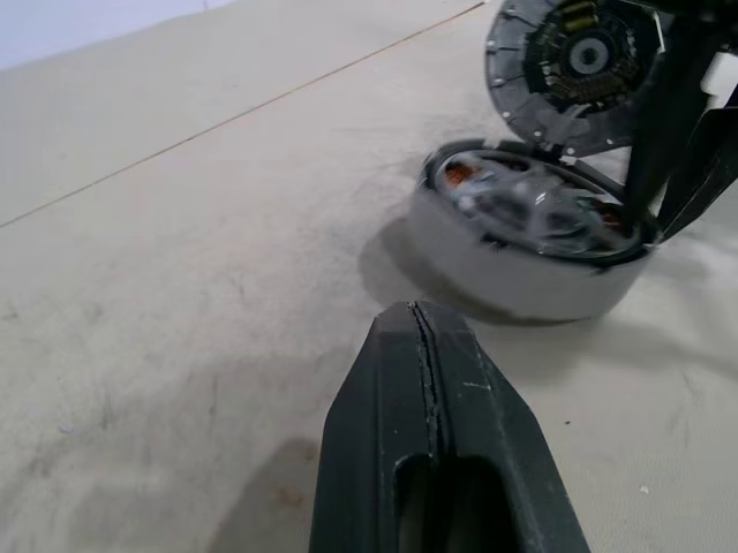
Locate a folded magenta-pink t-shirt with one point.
This image doesn't seem to have a folded magenta-pink t-shirt in it.

Give the pixel coordinates of the lid.
[571, 65]

Could you work out the distance between point [601, 24] and point [286, 331]?
Roughly 152 mm.

Now find how far point [386, 165] is from point [111, 413].
Roughly 174 mm.

